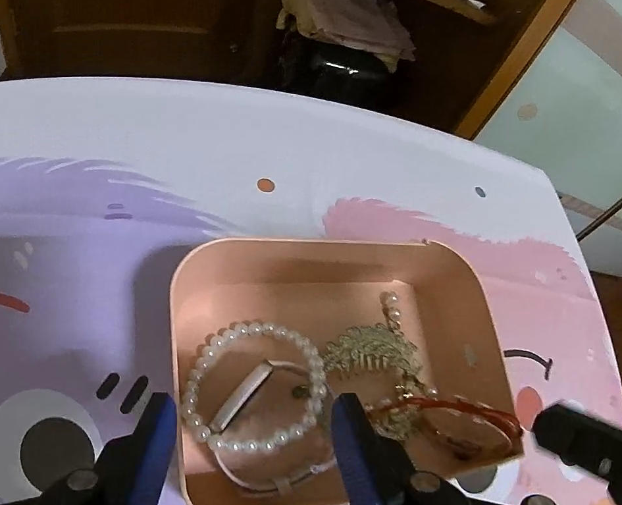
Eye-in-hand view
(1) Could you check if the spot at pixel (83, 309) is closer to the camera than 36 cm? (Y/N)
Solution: Y
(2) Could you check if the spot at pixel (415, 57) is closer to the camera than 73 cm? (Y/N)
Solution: N
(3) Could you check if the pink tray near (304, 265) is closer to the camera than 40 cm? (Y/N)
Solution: Y
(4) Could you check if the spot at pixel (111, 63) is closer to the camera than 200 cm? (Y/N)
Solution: Y
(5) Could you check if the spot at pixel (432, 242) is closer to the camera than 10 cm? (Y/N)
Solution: N
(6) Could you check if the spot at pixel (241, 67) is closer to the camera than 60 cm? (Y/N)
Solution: N
